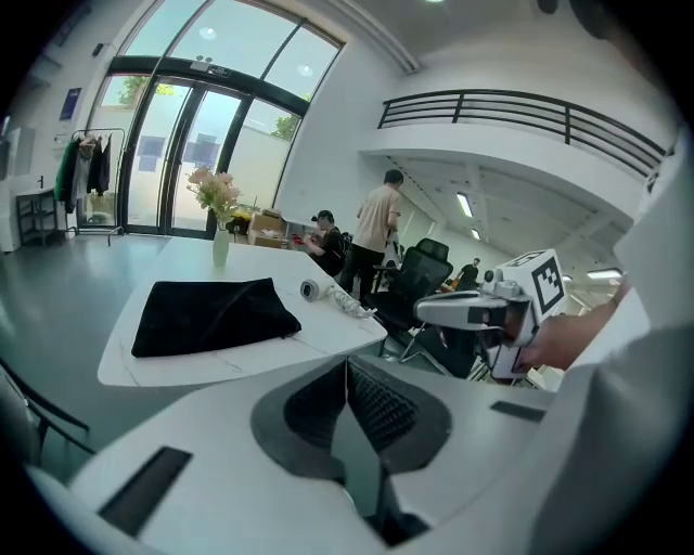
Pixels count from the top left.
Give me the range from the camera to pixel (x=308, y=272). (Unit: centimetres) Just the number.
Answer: 73.4
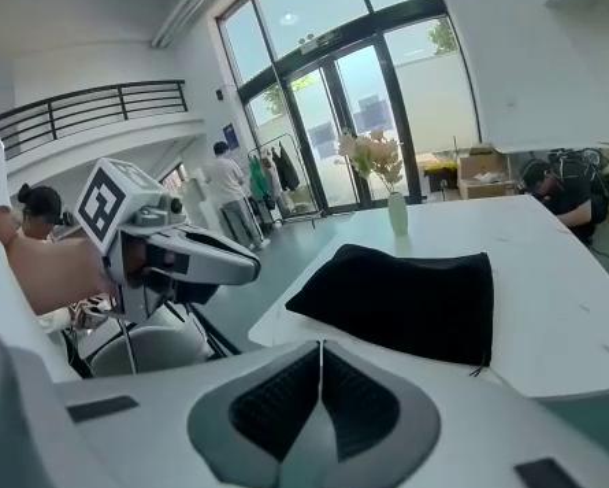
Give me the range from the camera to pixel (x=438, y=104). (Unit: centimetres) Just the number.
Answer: 203.9
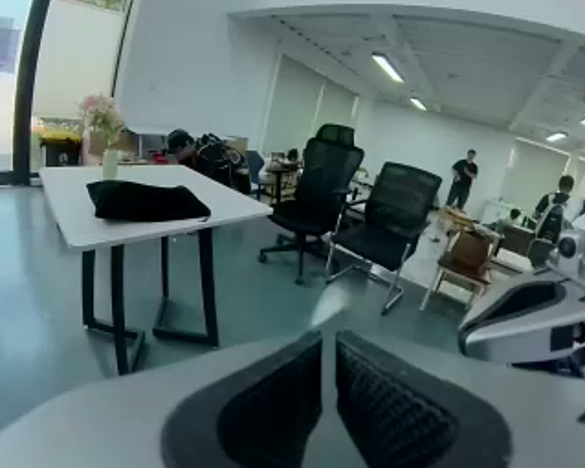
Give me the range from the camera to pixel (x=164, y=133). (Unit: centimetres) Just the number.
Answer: 287.2
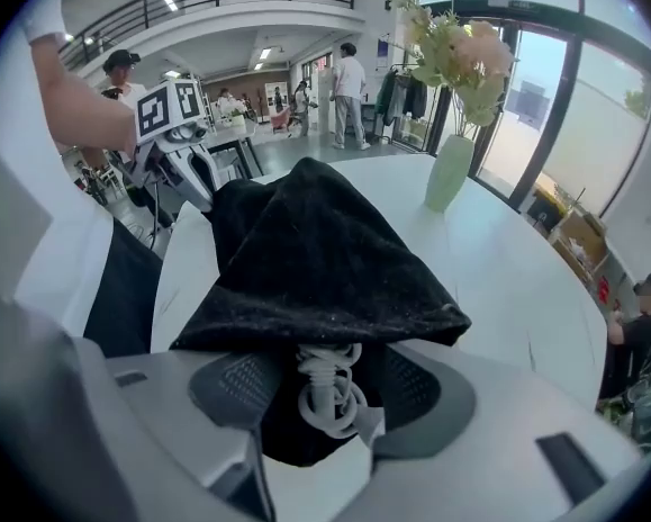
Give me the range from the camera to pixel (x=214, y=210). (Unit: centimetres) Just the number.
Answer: 21.8
